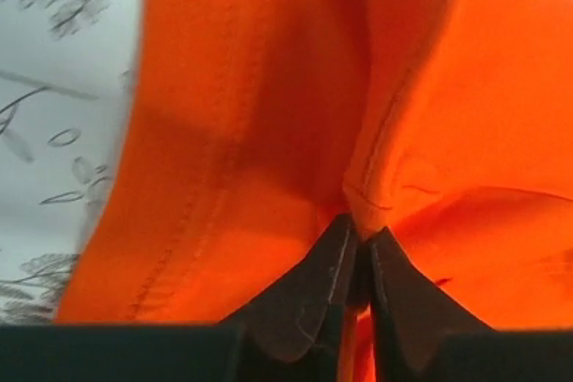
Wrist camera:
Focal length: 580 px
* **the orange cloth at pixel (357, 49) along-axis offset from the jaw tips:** 43 millimeters.
